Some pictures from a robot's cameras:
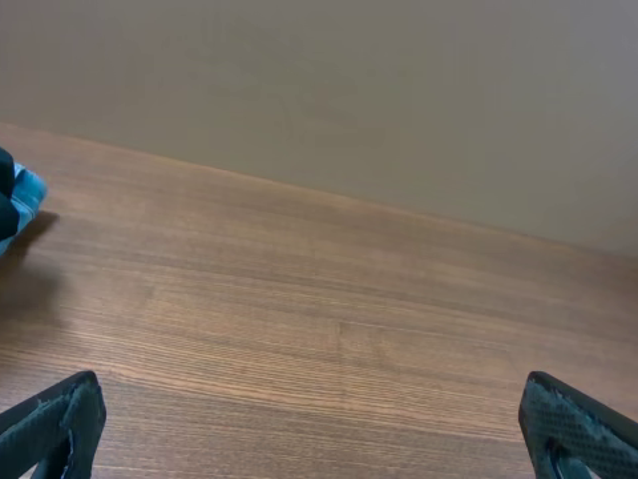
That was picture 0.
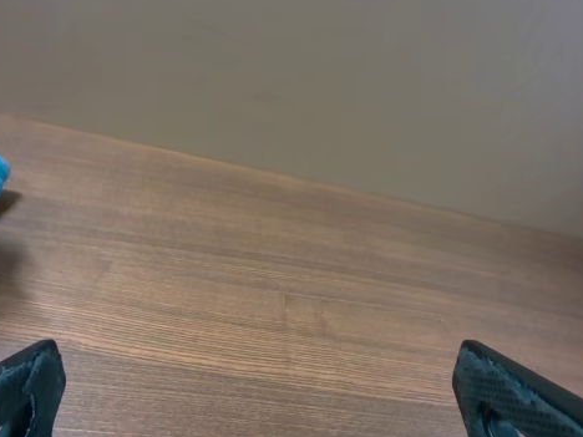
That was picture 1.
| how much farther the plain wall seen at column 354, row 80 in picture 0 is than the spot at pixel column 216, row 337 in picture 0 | 0.207 meters |
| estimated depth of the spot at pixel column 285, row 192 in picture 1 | 0.571 meters |
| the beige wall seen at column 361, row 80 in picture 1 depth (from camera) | 0.559 meters |
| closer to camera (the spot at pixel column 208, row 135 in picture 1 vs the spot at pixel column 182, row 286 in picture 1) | the spot at pixel column 182, row 286 in picture 1 |
